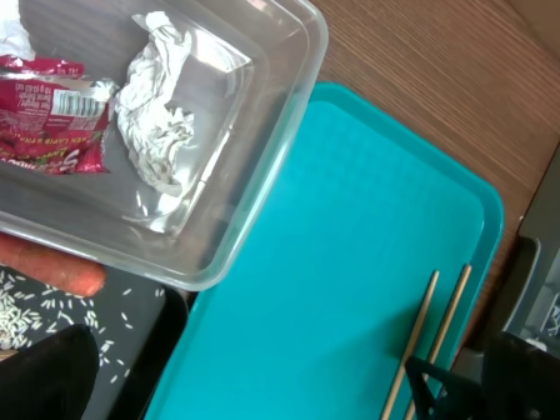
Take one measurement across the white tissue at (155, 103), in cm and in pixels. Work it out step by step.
Real size ≈ 11.8 cm
Opposite edges: (155, 13), (155, 188)
Size in the image = 188 − 13 = 175 px
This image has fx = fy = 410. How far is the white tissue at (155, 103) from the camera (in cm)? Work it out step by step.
Depth = focal length × real size ÷ size in the image = 410 × 11.8 ÷ 175 = 27.6 cm
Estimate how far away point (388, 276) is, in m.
0.419
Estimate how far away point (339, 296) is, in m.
0.397
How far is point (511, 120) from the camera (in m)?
0.476
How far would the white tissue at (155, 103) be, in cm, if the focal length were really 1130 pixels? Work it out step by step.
Depth = focal length × real size ÷ size in the image = 1130 × 11.8 ÷ 175 = 76.2 cm
